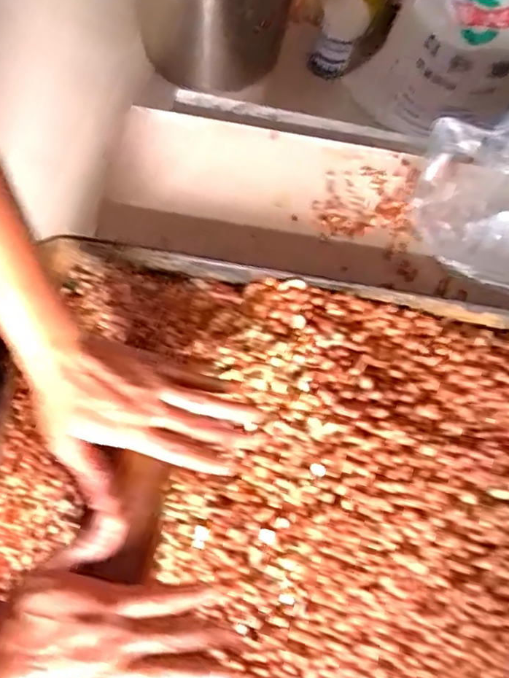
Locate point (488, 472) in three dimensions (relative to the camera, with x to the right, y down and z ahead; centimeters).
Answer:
(21.9, 12.5, 56.0)

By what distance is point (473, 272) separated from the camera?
629 millimetres

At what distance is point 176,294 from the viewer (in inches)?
22.97

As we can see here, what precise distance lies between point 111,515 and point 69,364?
124 millimetres

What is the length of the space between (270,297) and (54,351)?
22.9 centimetres

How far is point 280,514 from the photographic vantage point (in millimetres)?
512

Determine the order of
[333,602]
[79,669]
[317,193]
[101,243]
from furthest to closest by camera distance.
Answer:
[317,193], [101,243], [333,602], [79,669]

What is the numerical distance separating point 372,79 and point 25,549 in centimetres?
155.1

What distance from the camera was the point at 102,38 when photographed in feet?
5.376

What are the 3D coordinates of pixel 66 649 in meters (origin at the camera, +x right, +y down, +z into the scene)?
(-0.138, 0.225, 0.400)

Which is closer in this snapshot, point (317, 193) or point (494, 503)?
point (494, 503)

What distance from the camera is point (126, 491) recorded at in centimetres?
44.9

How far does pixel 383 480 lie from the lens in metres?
0.511

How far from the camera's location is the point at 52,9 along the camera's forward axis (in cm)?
168.8

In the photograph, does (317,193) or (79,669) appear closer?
(79,669)

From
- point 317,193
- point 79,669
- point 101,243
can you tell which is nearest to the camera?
point 79,669

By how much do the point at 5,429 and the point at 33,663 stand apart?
20.9cm

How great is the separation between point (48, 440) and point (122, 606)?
139 millimetres

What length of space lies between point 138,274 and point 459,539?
0.403 meters

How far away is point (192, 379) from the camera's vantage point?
0.492 meters

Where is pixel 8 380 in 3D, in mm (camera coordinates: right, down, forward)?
(-244, 40, 523)

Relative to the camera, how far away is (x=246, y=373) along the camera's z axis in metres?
0.549

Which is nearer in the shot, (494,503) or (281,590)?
(281,590)
